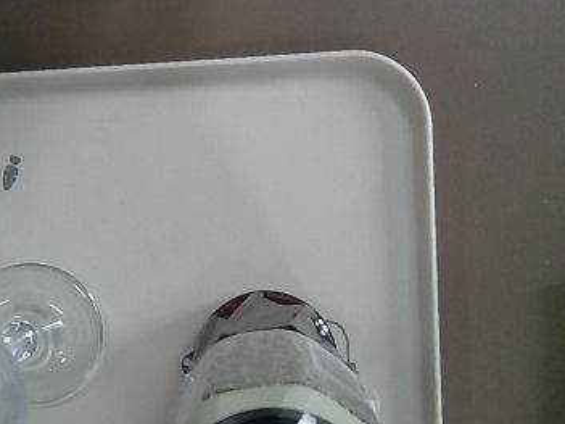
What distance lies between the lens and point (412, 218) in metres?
0.353

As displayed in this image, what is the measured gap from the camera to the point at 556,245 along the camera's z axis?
1.175 ft

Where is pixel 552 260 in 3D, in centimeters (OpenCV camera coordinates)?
(12.3, 2.3, 35.8)

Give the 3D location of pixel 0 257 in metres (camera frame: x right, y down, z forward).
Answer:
(-0.135, 0.021, 0.344)

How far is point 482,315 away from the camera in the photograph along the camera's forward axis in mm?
357

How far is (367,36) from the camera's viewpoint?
0.352 metres

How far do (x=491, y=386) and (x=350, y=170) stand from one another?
0.395 feet

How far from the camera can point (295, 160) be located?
13.79 inches

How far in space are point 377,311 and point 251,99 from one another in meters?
0.115

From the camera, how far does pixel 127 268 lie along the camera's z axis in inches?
13.67

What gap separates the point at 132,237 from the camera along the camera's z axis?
34.7 cm

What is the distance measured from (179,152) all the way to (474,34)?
0.473ft

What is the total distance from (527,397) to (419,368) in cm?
5.2

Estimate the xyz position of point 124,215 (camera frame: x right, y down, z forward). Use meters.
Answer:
(-0.075, 0.001, 0.347)

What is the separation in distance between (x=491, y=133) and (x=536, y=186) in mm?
32

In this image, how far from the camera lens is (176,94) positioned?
0.347 m

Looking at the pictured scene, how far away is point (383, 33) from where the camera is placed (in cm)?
35.2

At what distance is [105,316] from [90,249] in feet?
0.109
